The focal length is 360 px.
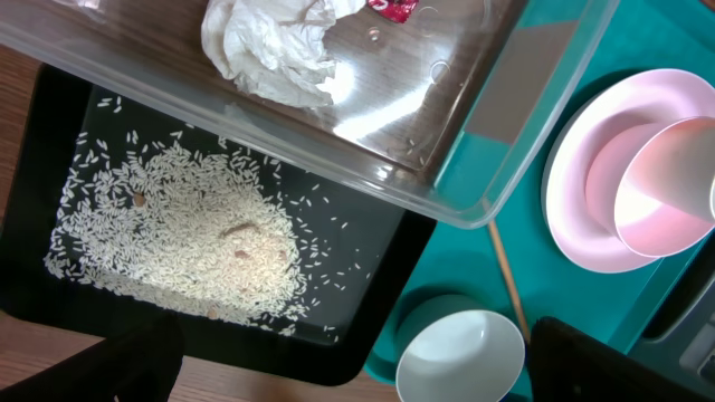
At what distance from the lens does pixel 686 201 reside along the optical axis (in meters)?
0.27

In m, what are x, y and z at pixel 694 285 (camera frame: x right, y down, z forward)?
(0.341, 0.085, 0.365)

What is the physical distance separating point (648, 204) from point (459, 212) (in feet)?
0.81

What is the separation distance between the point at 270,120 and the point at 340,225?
0.10 m

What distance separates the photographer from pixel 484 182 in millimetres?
230

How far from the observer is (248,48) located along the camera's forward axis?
0.20 m

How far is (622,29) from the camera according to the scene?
0.987 feet

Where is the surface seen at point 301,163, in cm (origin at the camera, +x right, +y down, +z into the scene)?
(-3.0, -2.0, 18.9)

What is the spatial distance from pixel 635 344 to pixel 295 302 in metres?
0.37

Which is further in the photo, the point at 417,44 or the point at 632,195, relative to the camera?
the point at 632,195

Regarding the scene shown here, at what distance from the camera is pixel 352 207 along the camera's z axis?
30.3 centimetres

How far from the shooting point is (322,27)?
217 mm

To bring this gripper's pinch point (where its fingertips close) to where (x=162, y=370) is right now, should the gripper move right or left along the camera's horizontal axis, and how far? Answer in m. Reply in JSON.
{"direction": "left", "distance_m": 0.046}

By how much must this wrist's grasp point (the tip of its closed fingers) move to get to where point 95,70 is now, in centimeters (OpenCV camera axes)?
(-11.8, -9.3, 6.6)

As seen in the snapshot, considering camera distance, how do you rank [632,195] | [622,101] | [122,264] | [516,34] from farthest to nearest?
[632,195] > [622,101] > [122,264] > [516,34]

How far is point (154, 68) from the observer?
241mm

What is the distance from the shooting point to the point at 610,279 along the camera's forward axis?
37.8cm

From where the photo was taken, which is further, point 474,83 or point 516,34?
point 474,83

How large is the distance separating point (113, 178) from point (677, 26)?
473 millimetres

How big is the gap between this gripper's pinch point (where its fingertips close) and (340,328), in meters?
0.26

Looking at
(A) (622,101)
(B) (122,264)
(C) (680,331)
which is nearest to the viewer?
(B) (122,264)

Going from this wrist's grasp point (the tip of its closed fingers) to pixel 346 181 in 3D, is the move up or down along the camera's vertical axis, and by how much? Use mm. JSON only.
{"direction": "up", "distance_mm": 45}

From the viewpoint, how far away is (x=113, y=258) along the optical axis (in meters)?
0.28

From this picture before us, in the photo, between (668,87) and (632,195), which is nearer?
(668,87)

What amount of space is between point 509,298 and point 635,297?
0.508ft

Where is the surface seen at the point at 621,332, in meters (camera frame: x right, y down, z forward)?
(0.292, 0.145, 0.399)

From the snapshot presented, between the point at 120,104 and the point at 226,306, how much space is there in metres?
0.17
